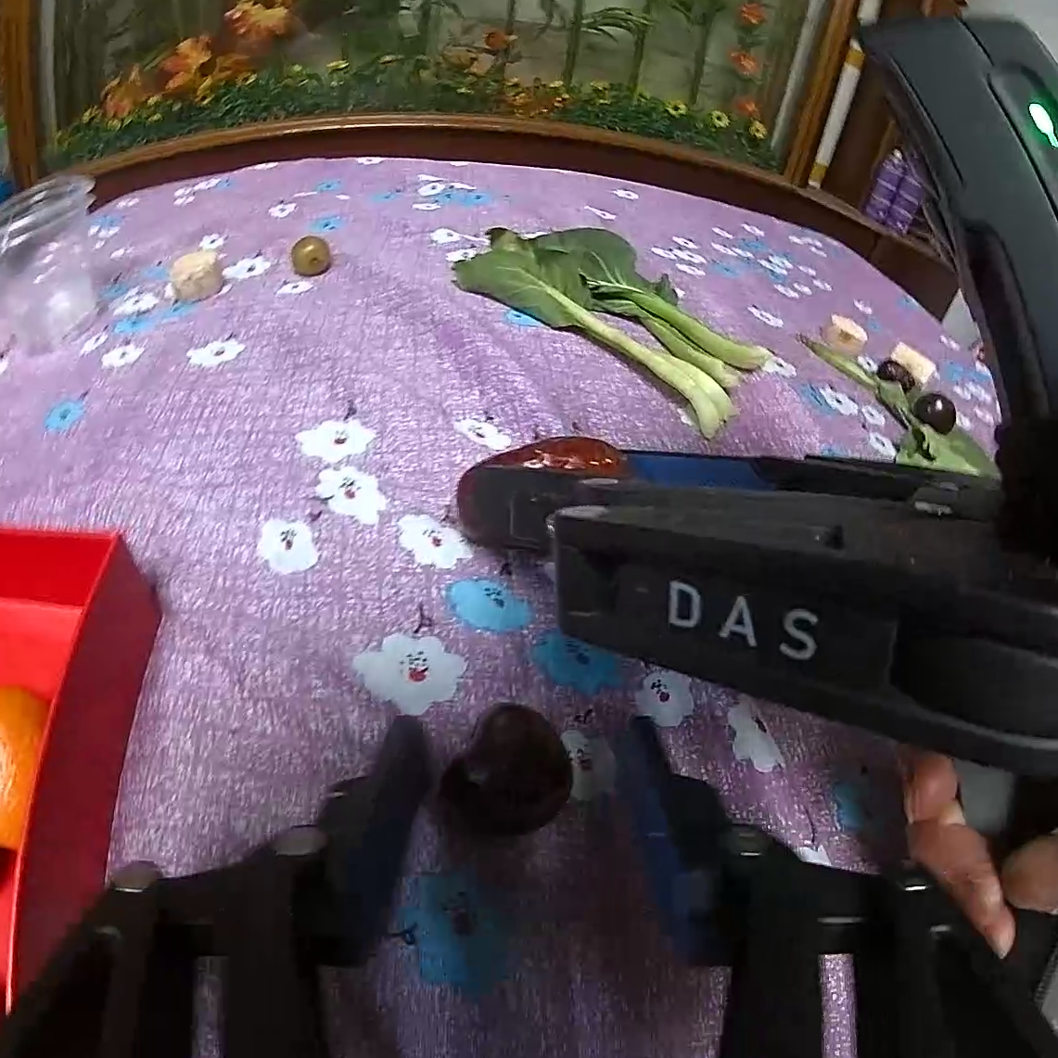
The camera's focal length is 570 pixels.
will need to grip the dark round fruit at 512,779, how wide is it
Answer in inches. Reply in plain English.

A gripper closing on the dark round fruit at 512,779 needs an opening of about 0.9 inches.

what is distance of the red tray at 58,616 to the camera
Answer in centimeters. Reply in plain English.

The camera is separated from the red tray at 58,616 by 12.4 centimeters.

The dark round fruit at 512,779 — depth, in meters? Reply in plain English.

From the viewpoint of this photo, the dark round fruit at 512,779 is 0.106 meters away.

